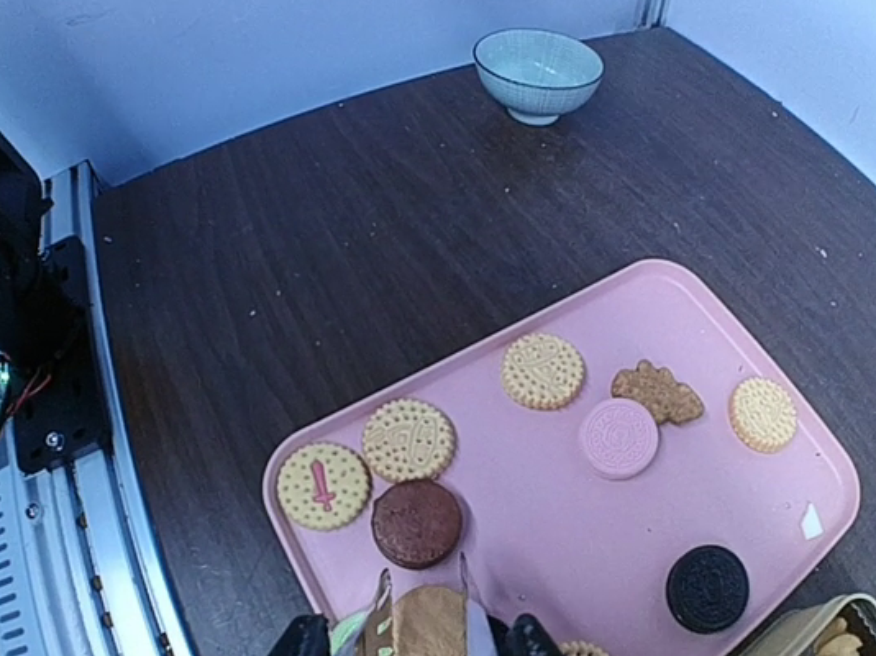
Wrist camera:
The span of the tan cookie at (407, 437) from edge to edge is 5 cm.
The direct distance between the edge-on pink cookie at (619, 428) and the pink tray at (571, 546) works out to 7 cm.
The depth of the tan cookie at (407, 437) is 29 cm.
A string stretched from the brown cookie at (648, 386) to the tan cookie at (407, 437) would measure 14 cm.
